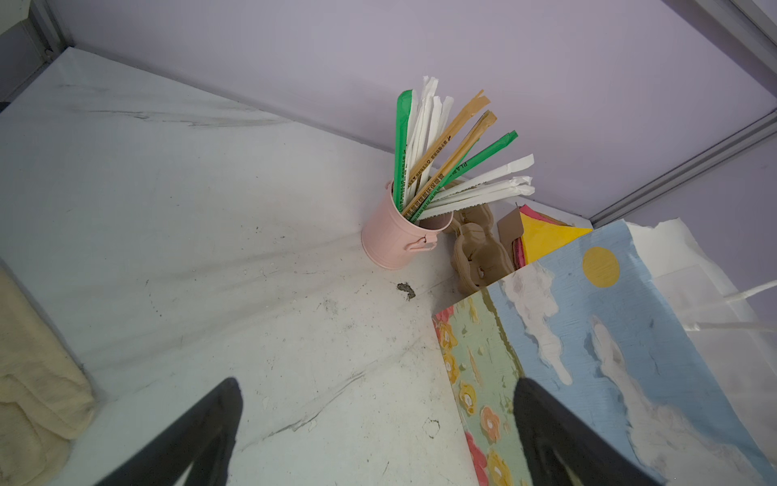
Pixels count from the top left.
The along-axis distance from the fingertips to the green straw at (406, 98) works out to twenty-two centimetres.
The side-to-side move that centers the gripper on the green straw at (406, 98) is three centimetres right.
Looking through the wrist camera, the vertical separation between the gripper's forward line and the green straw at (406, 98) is eight centimetres up.
